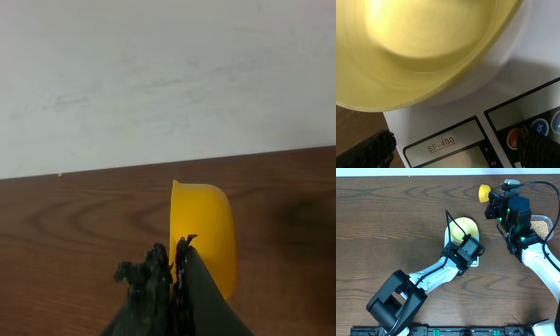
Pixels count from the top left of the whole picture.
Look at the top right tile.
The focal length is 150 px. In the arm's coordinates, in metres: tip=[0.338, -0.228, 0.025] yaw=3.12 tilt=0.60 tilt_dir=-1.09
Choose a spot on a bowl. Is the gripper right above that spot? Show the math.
Bowl: pixel (408, 49)
Where the gripper would land: (461, 132)
Gap right in the picture ≈ -0.031 m
Gap up in the picture ≈ 0.055 m
Picture right, in the arm's axes = (cos(yaw), sin(yaw)) = (cos(3.12), sin(3.12)) = (-1.000, 0.022)
Picture up, in the arm's axes = (-sin(yaw), cos(yaw)) = (-0.022, -1.000)
Move = gap right × picture right + gap up × picture up = -0.031 × (-1.000, 0.022) + 0.055 × (-0.022, -1.000) = (0.030, -0.056) m
Goal = tip + move = (0.338, -0.228) + (0.030, -0.056) = (0.368, -0.284) m
Length of the move = √(0.030² + (-0.056)²) = 0.064 m
Lined up (within 0.02 m)? 0.064 ≥ 0.02, so no
